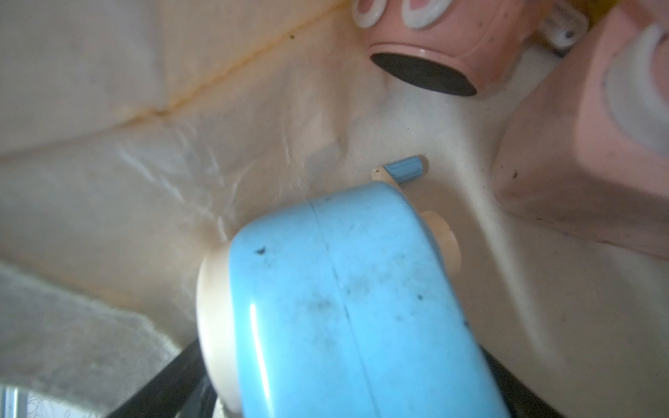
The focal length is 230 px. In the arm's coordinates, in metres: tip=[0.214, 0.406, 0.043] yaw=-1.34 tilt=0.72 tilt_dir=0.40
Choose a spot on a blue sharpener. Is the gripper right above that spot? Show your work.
Blue sharpener: pixel (354, 307)
Where the gripper would land: (332, 339)
Offset right in the picture ≈ 0.011 m
Offset up in the picture ≈ 0.017 m
Picture right, in the arm's axes = (cos(yaw), sin(yaw)) = (cos(-1.34), sin(-1.34)) = (0.229, -0.973)
Picture up, in the arm's axes = (-sin(yaw), cos(yaw)) = (0.973, 0.229)
Move = offset right · picture right + offset up · picture up = 0.011 · (0.229, -0.973) + 0.017 · (0.973, 0.229) = (0.019, -0.007) m
Goal = tip + move = (0.214, 0.406) + (0.019, -0.007) = (0.233, 0.399) m
Distance to move = √(0.019² + (-0.007)²) = 0.02025 m
Lined up (within 0.02 m)? 0.02025 ≥ 0.02, so no
